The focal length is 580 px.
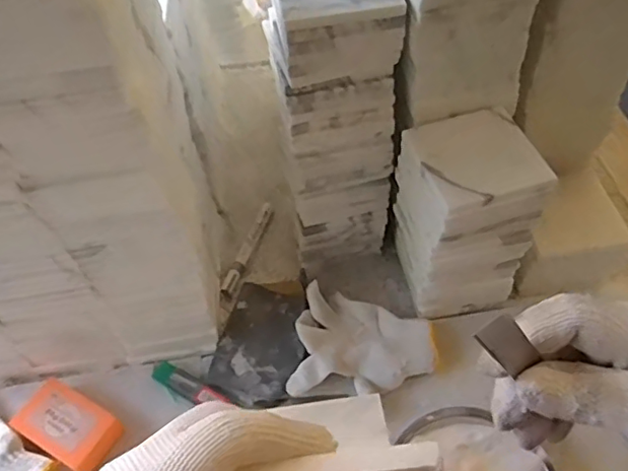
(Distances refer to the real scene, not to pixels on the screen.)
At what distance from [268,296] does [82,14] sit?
42.7cm

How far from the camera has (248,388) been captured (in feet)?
1.989

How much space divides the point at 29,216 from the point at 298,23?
0.264 meters

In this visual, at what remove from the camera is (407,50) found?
0.502m

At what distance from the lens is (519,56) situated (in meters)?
0.516

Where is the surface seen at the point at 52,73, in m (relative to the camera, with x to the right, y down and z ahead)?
(-0.161, -0.100, 0.356)

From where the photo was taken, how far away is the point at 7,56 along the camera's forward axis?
13.53 inches

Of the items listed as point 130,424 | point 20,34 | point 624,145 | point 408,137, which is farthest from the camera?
point 624,145

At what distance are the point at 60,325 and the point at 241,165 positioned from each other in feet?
1.162

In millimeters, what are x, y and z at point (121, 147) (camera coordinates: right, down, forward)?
(-138, -63, 415)

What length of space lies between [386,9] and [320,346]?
13.36 inches

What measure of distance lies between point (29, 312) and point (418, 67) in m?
0.435

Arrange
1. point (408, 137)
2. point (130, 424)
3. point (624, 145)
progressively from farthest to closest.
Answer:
point (624, 145) → point (130, 424) → point (408, 137)

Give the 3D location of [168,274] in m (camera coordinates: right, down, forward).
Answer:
(-0.136, 0.037, 0.542)

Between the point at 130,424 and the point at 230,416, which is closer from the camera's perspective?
the point at 230,416

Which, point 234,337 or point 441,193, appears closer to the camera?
point 441,193

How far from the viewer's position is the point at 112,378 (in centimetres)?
64.4

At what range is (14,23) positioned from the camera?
0.329 m

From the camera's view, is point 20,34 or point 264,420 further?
point 20,34

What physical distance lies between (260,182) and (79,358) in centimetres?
33.7

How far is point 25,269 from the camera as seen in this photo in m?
0.511

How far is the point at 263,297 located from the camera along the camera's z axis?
27.52 inches

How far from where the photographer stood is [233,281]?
0.707m
